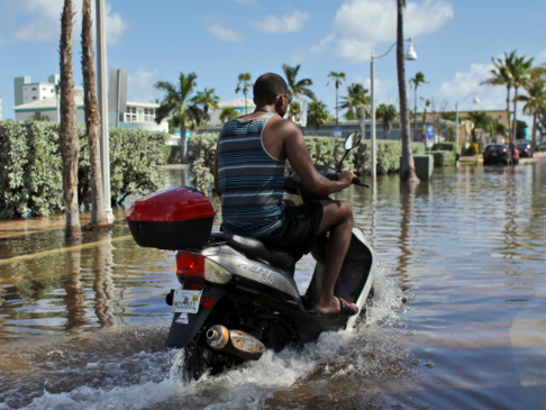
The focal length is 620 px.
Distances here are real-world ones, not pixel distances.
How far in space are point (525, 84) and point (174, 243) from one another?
67.8 m

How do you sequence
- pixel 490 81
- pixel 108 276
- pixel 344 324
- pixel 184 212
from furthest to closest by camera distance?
pixel 490 81 → pixel 108 276 → pixel 344 324 → pixel 184 212

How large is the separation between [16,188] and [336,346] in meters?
10.3

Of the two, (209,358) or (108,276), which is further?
(108,276)

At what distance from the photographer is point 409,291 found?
20.6 ft

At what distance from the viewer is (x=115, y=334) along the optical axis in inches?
189

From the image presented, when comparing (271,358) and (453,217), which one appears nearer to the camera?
(271,358)

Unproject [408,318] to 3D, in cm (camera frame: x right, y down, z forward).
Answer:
(112, 94, 529)

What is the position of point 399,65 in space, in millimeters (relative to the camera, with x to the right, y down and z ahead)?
(5427, -6008, 27064)

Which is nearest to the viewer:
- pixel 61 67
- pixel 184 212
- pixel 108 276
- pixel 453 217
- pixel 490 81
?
pixel 184 212

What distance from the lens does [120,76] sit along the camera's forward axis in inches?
410

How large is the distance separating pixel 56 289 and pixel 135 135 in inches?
364

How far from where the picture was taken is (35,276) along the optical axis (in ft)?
23.1

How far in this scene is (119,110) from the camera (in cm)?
1039

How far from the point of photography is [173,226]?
334cm

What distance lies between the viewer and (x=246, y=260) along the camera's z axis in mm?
3634

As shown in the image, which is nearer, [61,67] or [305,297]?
[305,297]

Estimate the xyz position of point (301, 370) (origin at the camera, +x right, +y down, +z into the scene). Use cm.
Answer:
(18, 103, 395)

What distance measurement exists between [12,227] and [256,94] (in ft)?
29.9

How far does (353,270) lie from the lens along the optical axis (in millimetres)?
4729

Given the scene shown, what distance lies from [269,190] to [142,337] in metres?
1.71

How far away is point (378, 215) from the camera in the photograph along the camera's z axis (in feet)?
43.4

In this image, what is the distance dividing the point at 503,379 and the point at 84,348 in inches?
110
